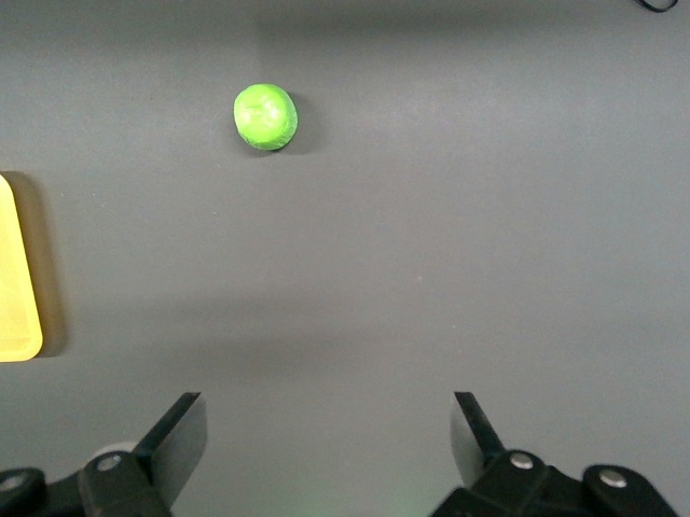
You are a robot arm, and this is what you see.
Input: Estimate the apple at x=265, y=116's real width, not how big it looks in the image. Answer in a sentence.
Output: I'd estimate 78 millimetres.
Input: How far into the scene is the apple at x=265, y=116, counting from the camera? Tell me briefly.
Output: Around 463 millimetres.
